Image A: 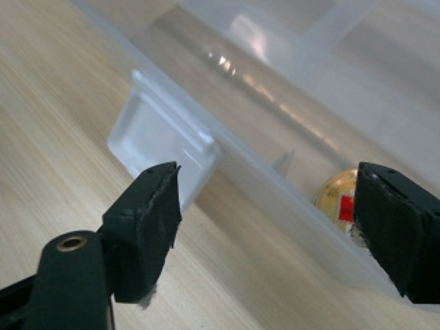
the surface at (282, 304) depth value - 206 mm
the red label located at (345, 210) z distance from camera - 198 mm
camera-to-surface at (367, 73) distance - 266 mm
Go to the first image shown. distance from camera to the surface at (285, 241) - 221 mm
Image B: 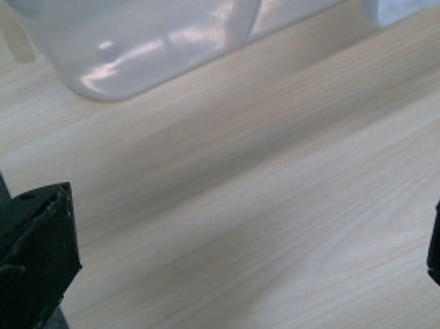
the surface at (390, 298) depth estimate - 175 mm
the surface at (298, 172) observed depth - 185 mm
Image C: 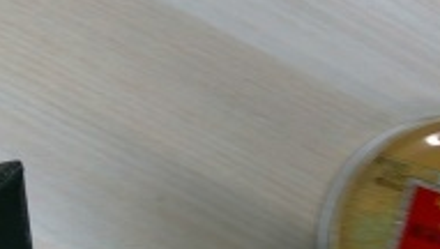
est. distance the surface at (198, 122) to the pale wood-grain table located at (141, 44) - 30 mm
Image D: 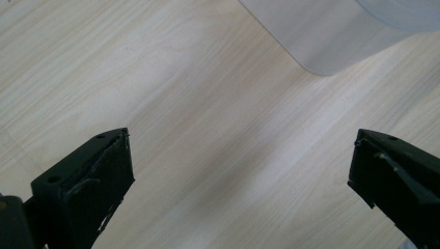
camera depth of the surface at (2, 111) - 187 mm
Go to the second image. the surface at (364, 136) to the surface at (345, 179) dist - 26 mm
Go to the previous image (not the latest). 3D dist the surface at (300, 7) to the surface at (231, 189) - 60 mm
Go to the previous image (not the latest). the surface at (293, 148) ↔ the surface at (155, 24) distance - 57 mm
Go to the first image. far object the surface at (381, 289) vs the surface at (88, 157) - the surface at (88, 157)
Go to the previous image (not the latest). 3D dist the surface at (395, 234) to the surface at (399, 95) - 48 mm
